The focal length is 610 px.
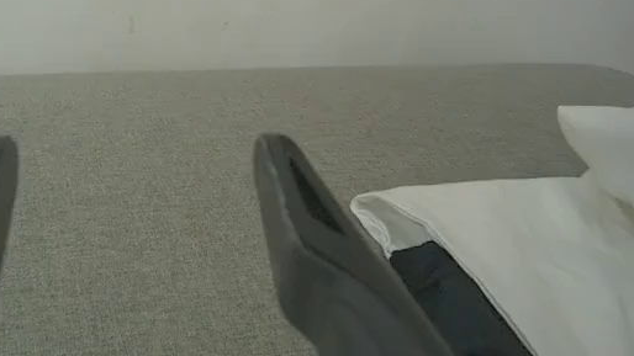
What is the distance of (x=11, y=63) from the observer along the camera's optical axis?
573 mm

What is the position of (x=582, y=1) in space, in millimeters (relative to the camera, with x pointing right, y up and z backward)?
(334, 228, -855)

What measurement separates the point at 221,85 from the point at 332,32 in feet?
0.915

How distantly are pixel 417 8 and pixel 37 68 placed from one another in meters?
0.446

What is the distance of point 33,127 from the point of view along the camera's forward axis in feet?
1.229

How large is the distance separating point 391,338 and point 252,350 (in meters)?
0.210

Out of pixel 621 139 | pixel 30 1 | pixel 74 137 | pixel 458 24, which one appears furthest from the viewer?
pixel 458 24

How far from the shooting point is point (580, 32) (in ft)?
2.911

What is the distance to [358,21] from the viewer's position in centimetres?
73.0

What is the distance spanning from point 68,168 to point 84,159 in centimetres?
1.3

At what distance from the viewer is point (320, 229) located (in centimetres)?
8.8

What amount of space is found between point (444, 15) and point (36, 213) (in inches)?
23.63

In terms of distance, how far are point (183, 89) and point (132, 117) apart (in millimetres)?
65

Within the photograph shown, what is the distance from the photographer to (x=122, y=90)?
444mm

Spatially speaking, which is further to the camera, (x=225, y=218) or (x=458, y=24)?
(x=458, y=24)

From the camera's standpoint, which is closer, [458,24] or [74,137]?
[74,137]

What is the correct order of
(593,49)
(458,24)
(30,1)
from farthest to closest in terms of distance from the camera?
(593,49), (458,24), (30,1)

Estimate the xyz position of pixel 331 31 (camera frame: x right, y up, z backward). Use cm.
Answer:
(1.8, 16.9, -72.2)

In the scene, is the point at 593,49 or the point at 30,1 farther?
the point at 593,49

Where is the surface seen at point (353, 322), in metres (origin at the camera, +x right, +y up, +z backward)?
(0.004, -0.016, -0.078)

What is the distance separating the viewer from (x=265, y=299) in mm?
297

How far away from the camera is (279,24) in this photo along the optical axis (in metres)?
0.687

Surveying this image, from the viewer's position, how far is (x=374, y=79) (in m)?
0.553
